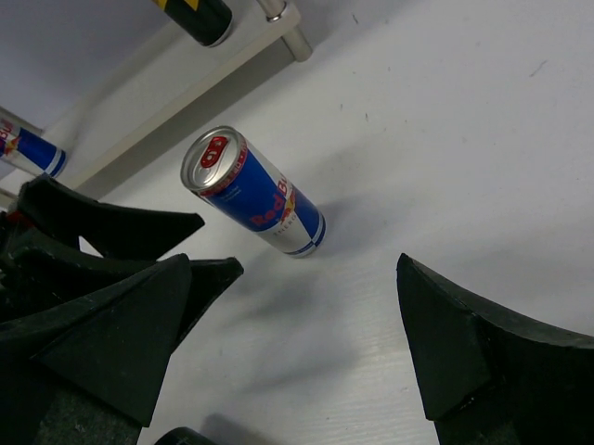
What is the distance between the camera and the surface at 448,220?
roughly 288 mm

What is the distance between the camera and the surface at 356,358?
roughly 279 mm

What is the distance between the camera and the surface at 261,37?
roughly 413 mm

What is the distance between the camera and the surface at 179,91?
roughly 443 mm

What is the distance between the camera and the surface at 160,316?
roughly 121 mm

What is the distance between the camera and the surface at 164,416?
roughly 342 mm

